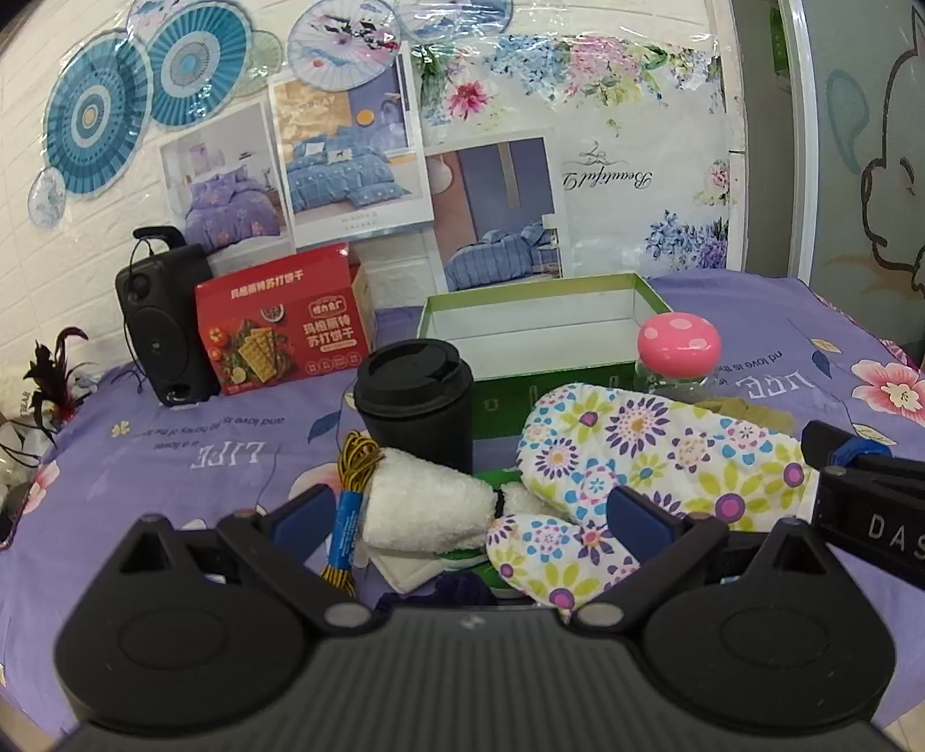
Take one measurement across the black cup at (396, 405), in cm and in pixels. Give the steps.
Physical span ≈ 8.3 cm
Opposite edges: (354, 405), (473, 406)
Span in the image = √((473 − 354)² + (406 − 405)²) = 119 px
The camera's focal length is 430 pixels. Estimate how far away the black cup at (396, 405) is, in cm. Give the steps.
Depth = focal length × physical span ÷ span in the image = 430 × 8.3 ÷ 119 = 30.0 cm
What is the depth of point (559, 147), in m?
0.529
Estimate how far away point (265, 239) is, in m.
0.571
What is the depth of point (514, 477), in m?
0.295
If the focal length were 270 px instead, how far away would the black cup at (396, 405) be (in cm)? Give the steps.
Depth = focal length × physical span ÷ span in the image = 270 × 8.3 ÷ 119 = 18.8 cm
